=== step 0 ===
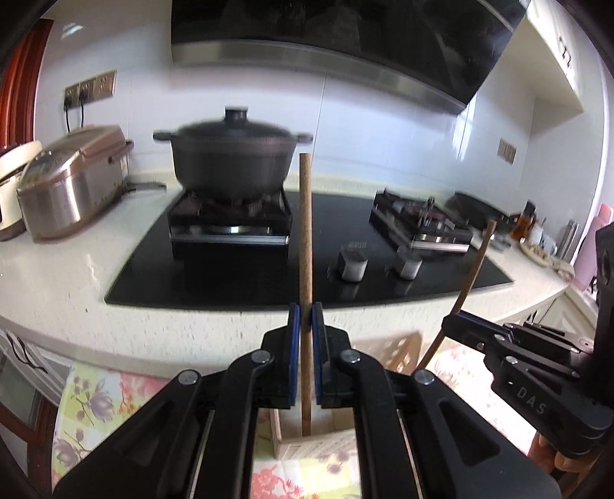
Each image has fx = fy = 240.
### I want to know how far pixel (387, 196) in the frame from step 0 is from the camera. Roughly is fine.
~59 centimetres

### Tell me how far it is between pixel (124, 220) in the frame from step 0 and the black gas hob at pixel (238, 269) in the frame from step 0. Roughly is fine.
~33 centimetres

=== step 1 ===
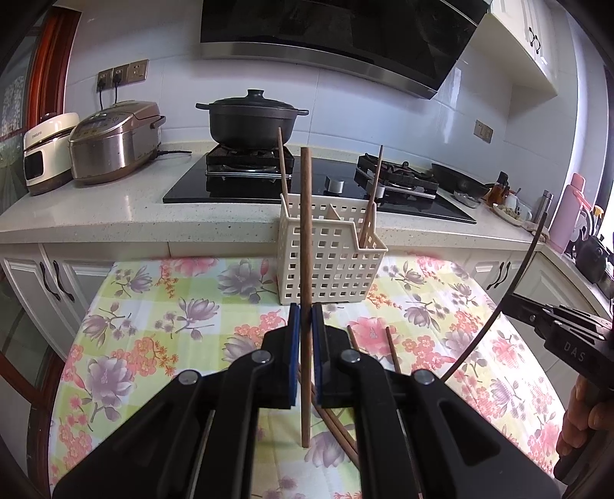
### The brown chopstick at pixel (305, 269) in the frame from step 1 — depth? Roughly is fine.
~12 centimetres

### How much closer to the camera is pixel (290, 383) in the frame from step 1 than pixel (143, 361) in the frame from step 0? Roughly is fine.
11 centimetres

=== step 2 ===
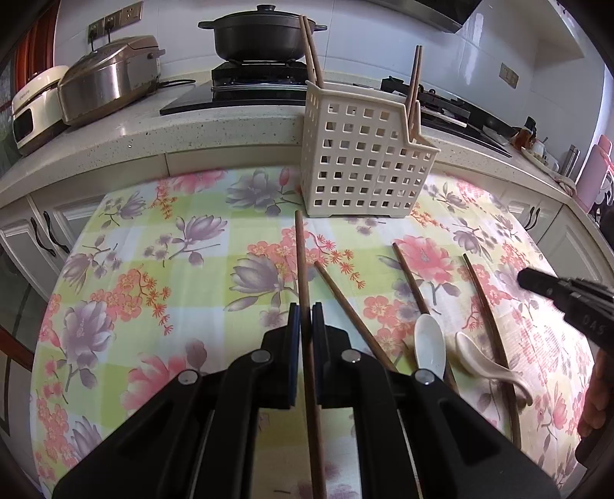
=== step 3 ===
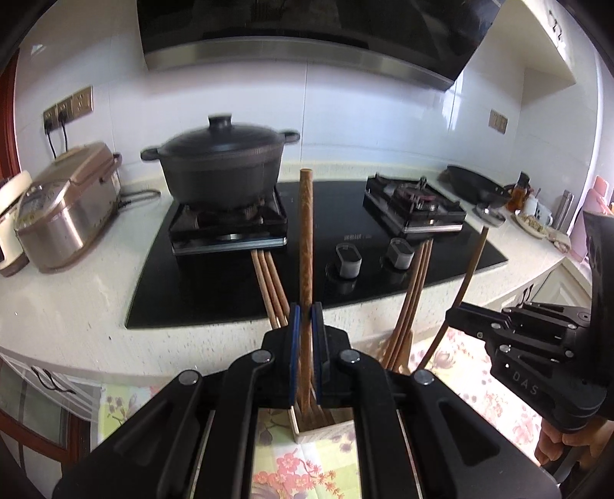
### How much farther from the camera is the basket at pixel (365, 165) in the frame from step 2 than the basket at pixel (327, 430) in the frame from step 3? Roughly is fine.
7 centimetres

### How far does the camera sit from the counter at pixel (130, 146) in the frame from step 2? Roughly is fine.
~23 centimetres

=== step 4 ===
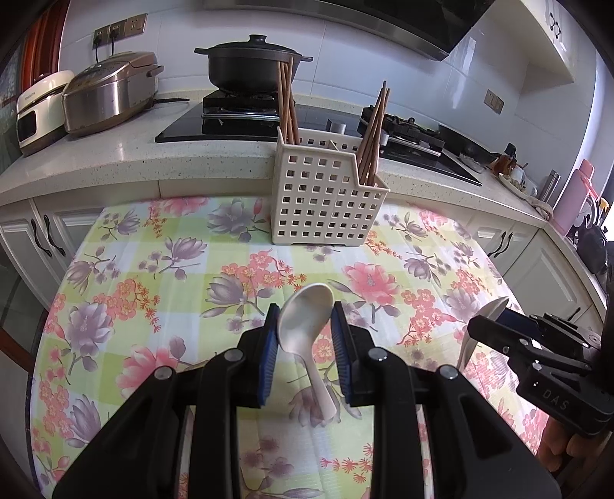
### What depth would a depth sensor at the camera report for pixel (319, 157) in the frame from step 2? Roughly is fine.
~22 centimetres

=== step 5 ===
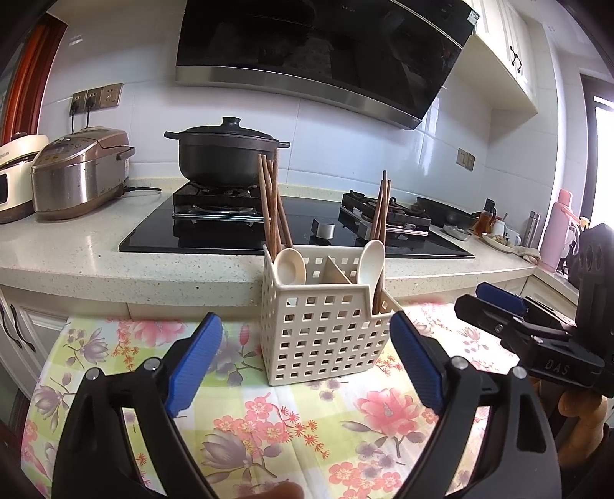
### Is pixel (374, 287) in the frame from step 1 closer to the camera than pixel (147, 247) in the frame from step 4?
No

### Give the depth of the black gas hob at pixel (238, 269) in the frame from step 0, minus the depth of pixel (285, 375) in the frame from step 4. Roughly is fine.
12 centimetres

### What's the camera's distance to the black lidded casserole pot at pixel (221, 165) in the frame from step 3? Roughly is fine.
~31 centimetres

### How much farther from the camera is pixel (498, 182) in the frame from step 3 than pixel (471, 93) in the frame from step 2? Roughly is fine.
26 centimetres

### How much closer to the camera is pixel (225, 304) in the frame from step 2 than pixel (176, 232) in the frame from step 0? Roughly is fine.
16 centimetres

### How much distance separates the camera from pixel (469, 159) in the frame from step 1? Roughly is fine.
~102 centimetres

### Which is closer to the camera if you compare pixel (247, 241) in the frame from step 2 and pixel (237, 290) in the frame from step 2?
Pixel (237, 290) in the frame from step 2

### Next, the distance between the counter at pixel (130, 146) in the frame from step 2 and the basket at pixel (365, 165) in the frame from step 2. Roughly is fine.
~30 centimetres

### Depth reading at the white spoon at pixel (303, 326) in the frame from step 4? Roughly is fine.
~12 centimetres

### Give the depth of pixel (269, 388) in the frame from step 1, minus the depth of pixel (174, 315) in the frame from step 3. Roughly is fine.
-22 centimetres

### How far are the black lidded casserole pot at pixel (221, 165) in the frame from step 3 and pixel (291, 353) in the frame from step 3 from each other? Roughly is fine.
~30 centimetres

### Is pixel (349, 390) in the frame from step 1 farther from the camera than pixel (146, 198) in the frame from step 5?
No

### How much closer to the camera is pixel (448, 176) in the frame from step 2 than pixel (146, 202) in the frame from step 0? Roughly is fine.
12 centimetres

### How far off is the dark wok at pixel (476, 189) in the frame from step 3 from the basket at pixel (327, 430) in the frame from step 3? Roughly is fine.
~87 centimetres

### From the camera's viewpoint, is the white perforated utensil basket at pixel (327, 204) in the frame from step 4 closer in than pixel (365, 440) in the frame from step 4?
No

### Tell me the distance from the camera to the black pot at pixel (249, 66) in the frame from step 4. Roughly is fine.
~38 centimetres

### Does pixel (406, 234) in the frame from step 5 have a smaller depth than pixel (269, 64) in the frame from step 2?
No

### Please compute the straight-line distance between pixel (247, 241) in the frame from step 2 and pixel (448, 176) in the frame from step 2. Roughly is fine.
~39 centimetres

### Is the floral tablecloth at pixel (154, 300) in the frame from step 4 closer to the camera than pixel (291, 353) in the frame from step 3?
No

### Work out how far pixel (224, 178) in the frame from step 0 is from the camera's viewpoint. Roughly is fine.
~33 centimetres

